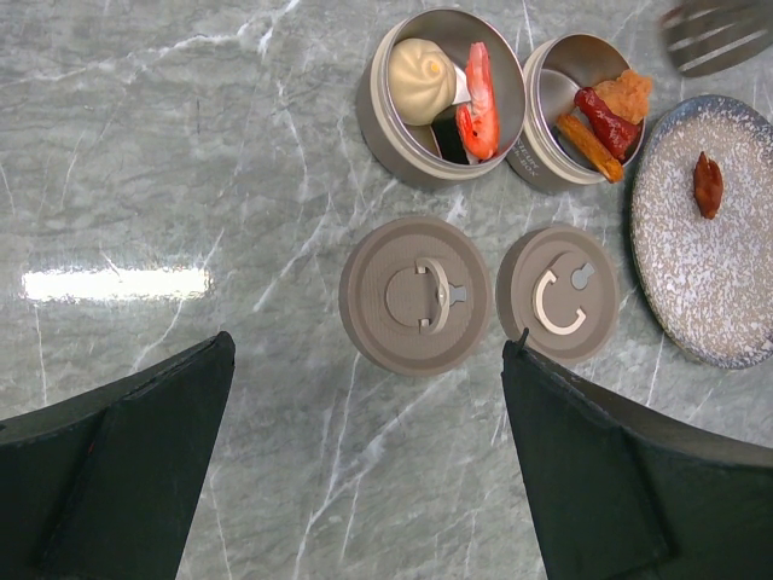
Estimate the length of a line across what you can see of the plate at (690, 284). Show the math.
Real span: about 25.7 cm
Edges: (701, 96), (701, 359)
Span in the image = 359 - 96 = 263 px
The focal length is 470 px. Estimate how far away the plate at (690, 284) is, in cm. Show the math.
Depth = focal length * real span / span in the image = 470 * 25.7 / 263 = 45.9 cm
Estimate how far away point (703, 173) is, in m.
0.45
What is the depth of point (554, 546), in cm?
10.3
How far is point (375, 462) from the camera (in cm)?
34.1
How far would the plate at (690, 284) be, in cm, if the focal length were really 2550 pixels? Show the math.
Depth = focal length * real span / span in the image = 2550 * 25.7 / 263 = 249.2 cm
